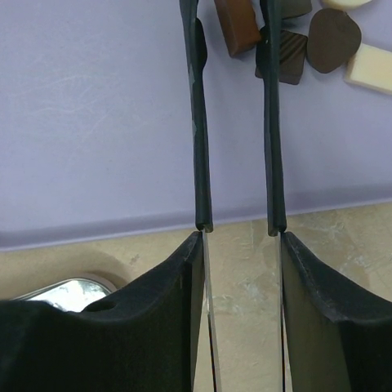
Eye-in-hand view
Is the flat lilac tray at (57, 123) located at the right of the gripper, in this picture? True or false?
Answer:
false
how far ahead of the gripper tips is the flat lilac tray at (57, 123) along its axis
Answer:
about 7.5 centimeters
